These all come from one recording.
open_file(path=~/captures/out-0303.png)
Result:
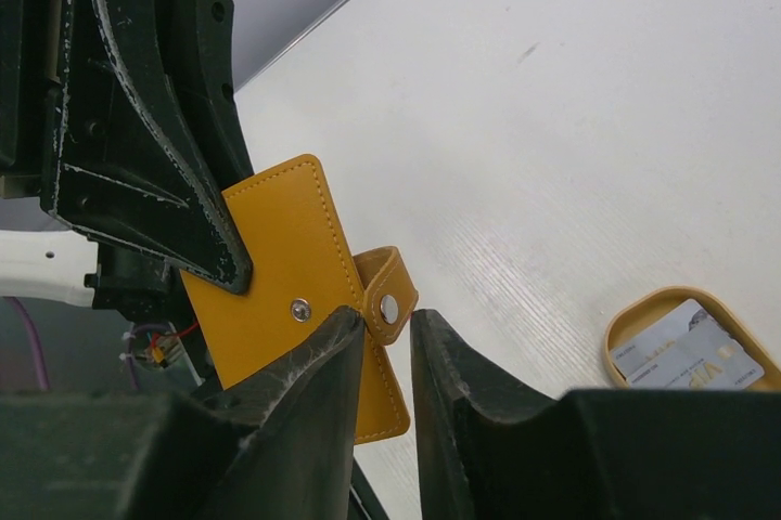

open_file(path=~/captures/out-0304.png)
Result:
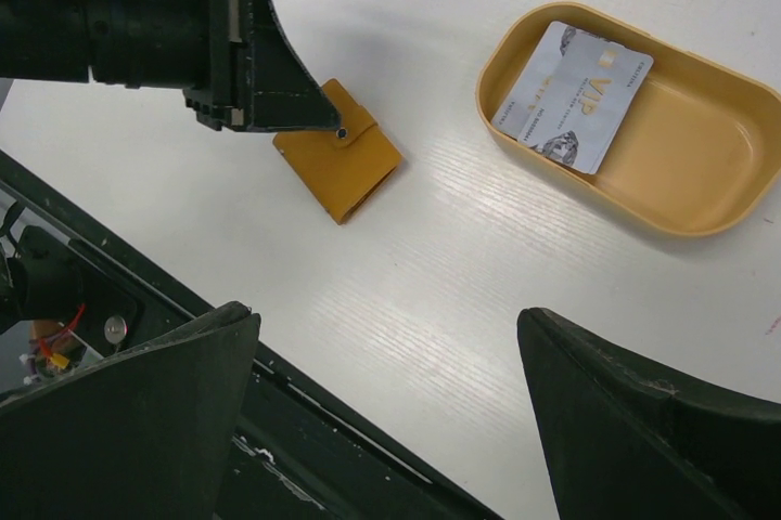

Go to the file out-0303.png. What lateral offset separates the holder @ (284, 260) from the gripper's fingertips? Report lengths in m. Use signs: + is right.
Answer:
-0.036
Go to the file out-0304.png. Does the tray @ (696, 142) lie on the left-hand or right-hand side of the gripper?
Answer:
right
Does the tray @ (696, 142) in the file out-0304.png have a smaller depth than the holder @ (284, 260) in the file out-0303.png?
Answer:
No.
